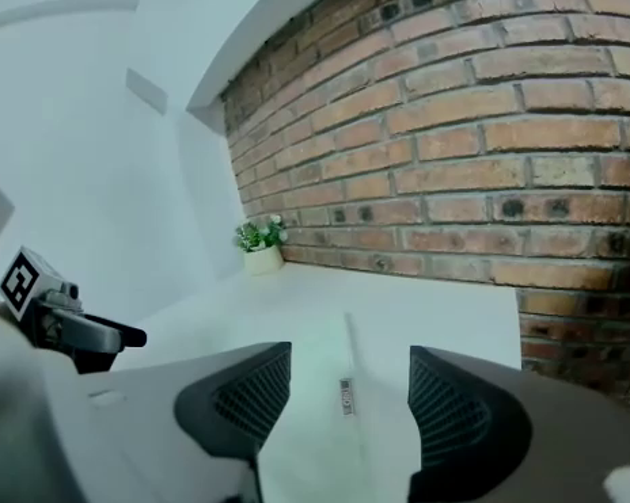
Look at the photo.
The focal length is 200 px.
Operator: Looking at this photo, what's the depth of the surface at (441, 190)?
Robot: 12.1 in
Operator: Which is closer to the camera if you compare the surface at (235, 345) and the surface at (395, 274)?
Robot: The surface at (235, 345)
Operator: Estimate the distance from the camera to the surface at (503, 197).
Robot: 9.3 in
Operator: Find the distance between the surface at (512, 298) and the camera.
Robot: 9.5 in
Operator: Given the surface at (304, 217) and the surface at (311, 415), return the one closer to the camera.
Robot: The surface at (311, 415)
Operator: Length of the straight line joining the surface at (441, 190) and the surface at (304, 217)?
Robot: 14.8 in
Operator: What's the 3D distance the surface at (503, 197) to the surface at (395, 274)?
Robot: 10.6 in
